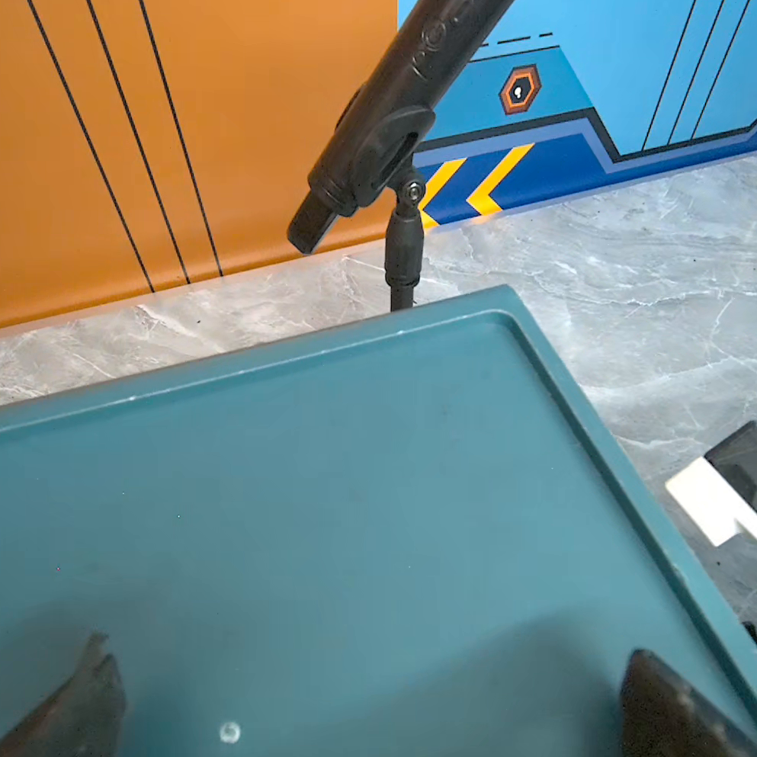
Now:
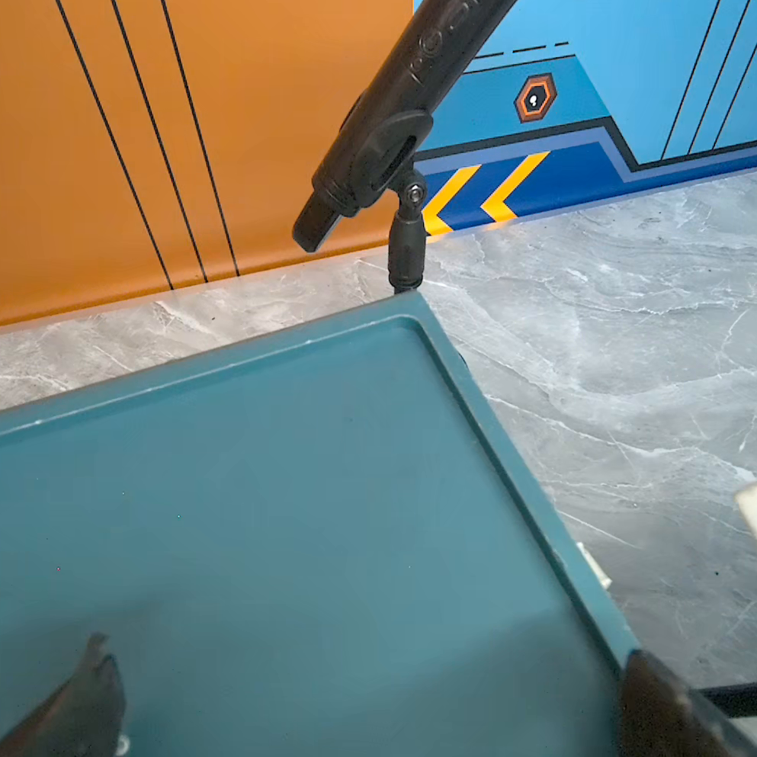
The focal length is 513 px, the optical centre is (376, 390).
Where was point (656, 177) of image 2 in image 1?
[638, 167]
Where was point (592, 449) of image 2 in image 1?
hidden
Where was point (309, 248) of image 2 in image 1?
[305, 249]
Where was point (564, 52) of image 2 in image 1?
[548, 43]
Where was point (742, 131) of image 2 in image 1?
[720, 121]
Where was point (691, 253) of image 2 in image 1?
[676, 243]
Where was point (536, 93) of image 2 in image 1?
[520, 85]
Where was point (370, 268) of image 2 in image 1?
[358, 266]
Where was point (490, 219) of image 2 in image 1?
[476, 212]
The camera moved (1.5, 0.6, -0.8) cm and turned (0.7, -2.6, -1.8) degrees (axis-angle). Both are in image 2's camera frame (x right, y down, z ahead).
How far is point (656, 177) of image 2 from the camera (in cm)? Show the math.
In image 1: (638, 167)
Lens distortion: small, but non-square pixels can throw off triangulation
Depth by eye: about 64.1 cm
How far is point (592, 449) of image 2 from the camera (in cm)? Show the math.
In image 1: hidden, so can't triangulate
Depth by eye: about 39.5 cm
